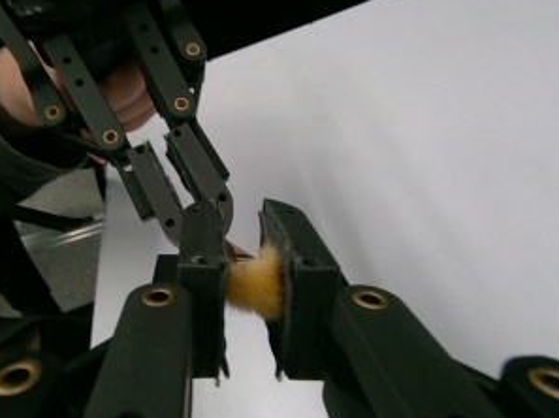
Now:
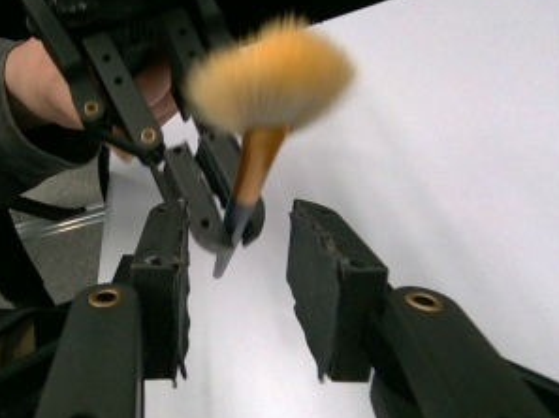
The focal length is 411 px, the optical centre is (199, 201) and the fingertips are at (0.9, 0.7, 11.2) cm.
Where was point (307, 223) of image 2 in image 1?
[271, 222]
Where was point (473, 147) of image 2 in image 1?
[465, 141]
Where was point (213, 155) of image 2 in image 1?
[179, 152]
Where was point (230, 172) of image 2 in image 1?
[196, 168]
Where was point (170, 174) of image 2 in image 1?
[135, 174]
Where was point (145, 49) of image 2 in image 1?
[114, 47]
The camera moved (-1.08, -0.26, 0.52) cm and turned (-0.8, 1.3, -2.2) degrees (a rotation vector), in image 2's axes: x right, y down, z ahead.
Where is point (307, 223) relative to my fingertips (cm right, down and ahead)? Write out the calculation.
Same point in image 1: (271, 222)
Lens distortion: small
Without the rotation = (271, 222) rotated by (0.8, -1.3, 2.2) degrees = (261, 219)
Parallax in x = 261 - 307 = -46 px
Pixels from centre = 261 - 199 = 62 px
Depth = (focal length · move right - pixels from centre · move ahead) / parallax = (411 · (-1.08) - 62 · 0.52) / (-46) = (-443.88 - 32.24) / (-46) = -476.12 / (-46) = 10.4 cm
Right of the camera = (x - centre x) · depth / focal length = (307 - 199) · 10.4 / 411 = 2.7 cm
Down from the camera = (y - centre y) · depth / focal length = (223 - 201) · 10.4 / 411 = 0.6 cm
From the fingertips = (right, down, depth) - fingertips = (2.7, 0.6, 10.4) - (0.9, 0.7, 11.2) = (1.8, -0.1, -0.8) cm
Is that point where the fingertips would close? yes
